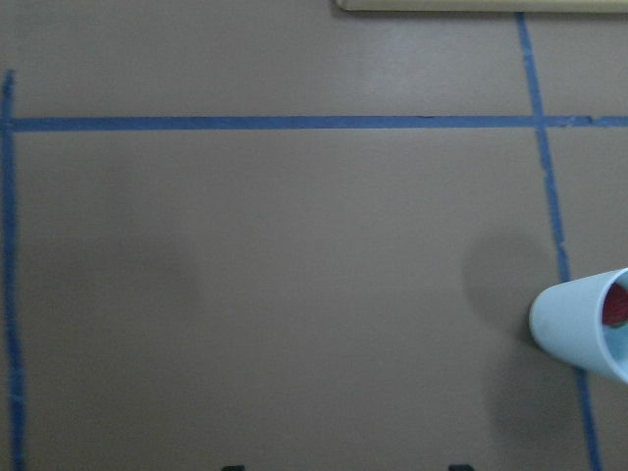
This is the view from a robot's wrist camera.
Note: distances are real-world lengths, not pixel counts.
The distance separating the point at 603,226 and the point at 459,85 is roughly 16.2 centimetres.
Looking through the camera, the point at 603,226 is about 36.7 centimetres away.
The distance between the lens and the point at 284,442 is 31.0 centimetres.
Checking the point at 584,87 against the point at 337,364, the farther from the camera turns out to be the point at 584,87.
